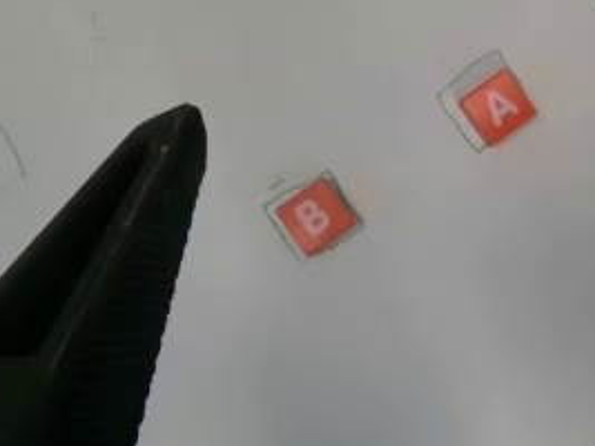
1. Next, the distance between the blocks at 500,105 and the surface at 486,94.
0.9 cm
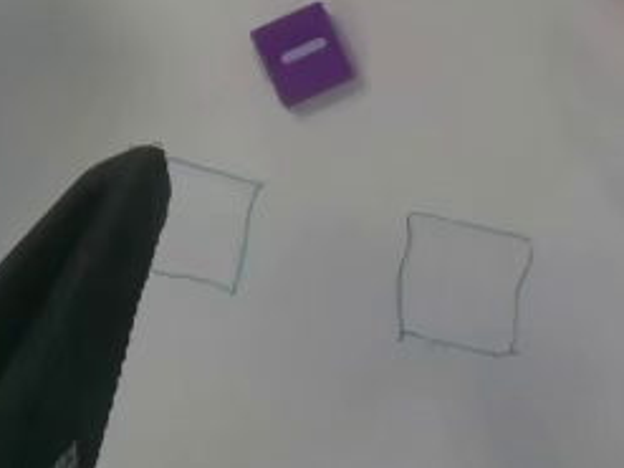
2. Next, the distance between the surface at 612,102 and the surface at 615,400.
11.8 cm
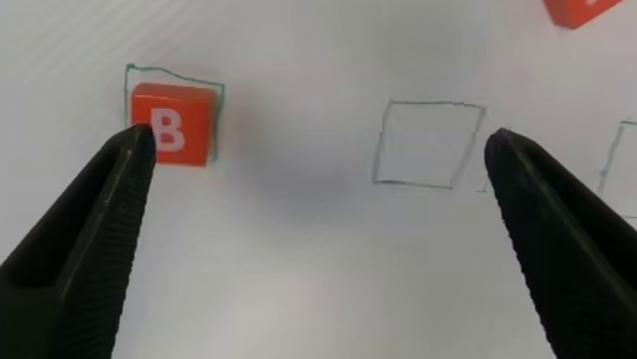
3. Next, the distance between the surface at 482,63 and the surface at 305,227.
10.7 cm
